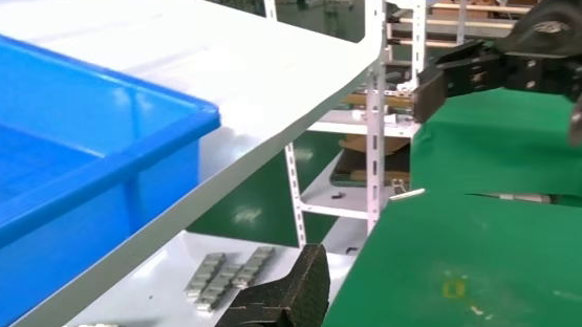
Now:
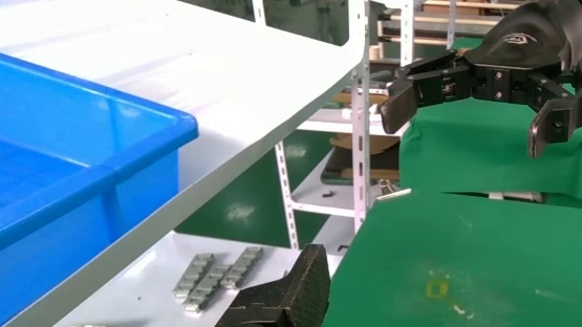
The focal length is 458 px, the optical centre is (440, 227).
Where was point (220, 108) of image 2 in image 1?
[236, 104]
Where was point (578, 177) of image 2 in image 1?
out of view
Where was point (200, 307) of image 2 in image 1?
[212, 306]
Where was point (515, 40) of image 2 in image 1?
[546, 28]
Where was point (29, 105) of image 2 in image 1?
[48, 94]
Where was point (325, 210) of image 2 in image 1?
[335, 211]
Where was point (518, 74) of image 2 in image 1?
[551, 63]
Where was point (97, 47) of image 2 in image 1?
[113, 42]
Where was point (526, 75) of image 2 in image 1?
[560, 64]
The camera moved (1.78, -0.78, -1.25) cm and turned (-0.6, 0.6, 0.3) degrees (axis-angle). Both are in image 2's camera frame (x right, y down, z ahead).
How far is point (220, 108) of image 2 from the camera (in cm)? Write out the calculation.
Match in image 1: (236, 104)
Lens distortion: small
Corrected for the turn = (236, 104) rotated by (0.6, -0.6, -0.3) degrees = (229, 99)
Parallax in x = 229 - 220 = 9 px, too small to triangulate
Estimated depth ~ 50.9 cm
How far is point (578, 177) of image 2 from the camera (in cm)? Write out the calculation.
Match in image 1: out of view, so can't triangulate
Estimated depth ~ 137.7 cm
